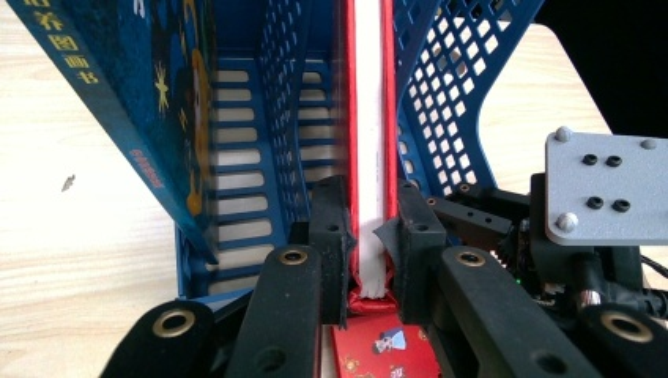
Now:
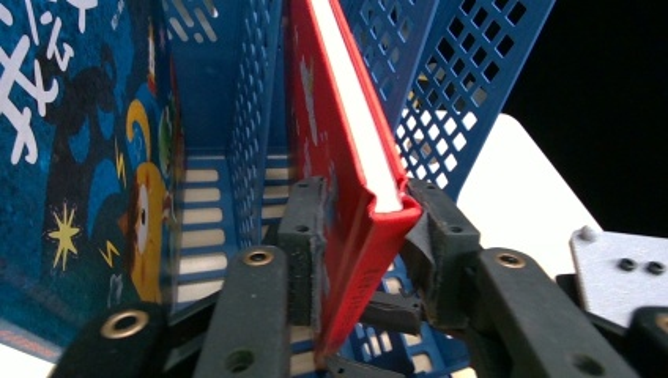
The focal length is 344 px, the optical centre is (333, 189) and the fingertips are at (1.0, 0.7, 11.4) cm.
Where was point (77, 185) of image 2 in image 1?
[164, 49]
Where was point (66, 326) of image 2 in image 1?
[167, 163]
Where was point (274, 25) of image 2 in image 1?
out of view
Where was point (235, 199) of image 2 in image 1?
[266, 99]
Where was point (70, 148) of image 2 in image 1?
[158, 14]
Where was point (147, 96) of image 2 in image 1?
out of view
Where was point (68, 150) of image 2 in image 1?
[157, 15]
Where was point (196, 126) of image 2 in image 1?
[226, 25]
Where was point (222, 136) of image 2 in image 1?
[252, 37]
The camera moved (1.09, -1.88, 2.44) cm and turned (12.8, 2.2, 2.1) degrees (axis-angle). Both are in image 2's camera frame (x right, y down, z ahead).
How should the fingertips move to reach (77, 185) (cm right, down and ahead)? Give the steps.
In image 1: (164, 49)
Lens distortion: small
Corrected for the turn = (164, 49) rotated by (-12.8, -2.2, -2.1) degrees = (155, 137)
Parallax in x = 155 − 77 = 78 px
Pixels from centre = 155 − 333 = -178 px
Depth = (focal length × move right − pixels from centre × move ahead) / parallax = (344 × 1.09 − (-178) × 2.44) / 78 = (374.96 − (-434.32)) / 78 = 809.28 / 78 = 10.4 cm
Right of the camera = (x − centre x) × depth / focal length = (77 − 333) × 10.4 / 344 = -7.7 cm
Down from the camera = (y − centre y) × depth / focal length = (185 − 189) × 10.4 / 344 = -0.1 cm
Offset = (right, down, depth) − fingertips = (-7.7, -0.1, 10.4) − (1.0, 0.7, 11.4) = (-8.7, -0.8, -1.0) cm
Is that point where the fingertips would close? no
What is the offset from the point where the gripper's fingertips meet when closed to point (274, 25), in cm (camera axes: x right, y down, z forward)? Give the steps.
In image 1: out of view, so can't triangulate
Estimated depth ≈ 16.4 cm
Right of the camera = (x − centre x) × depth / focal length = (274 − 333) × 16.4 / 344 = -2.8 cm
Down from the camera = (y − centre y) × depth / focal length = (25 − 189) × 16.4 / 344 = -7.8 cm
Offset = (right, down, depth) − fingertips = (-2.8, -7.8, 16.4) − (1.0, 0.7, 11.4) = (-3.8, -8.5, 5.0) cm
Is that point where the fingertips would close? no
